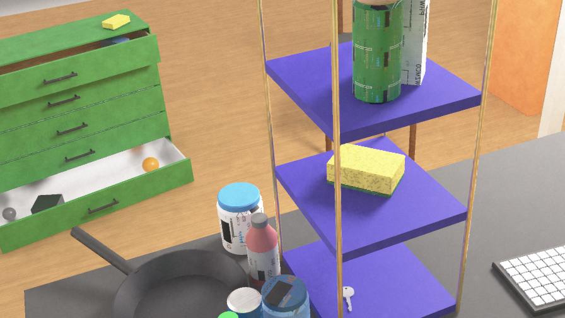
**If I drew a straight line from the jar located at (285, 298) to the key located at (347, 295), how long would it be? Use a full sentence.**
The 3D distance between the jar located at (285, 298) and the key located at (347, 295) comes to 148 mm.

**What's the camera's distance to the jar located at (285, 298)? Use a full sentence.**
The jar located at (285, 298) is at a depth of 987 mm.

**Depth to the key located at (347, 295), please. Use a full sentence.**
From the viewpoint of this photo, the key located at (347, 295) is 1084 mm away.

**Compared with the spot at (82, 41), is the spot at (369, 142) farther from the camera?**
no

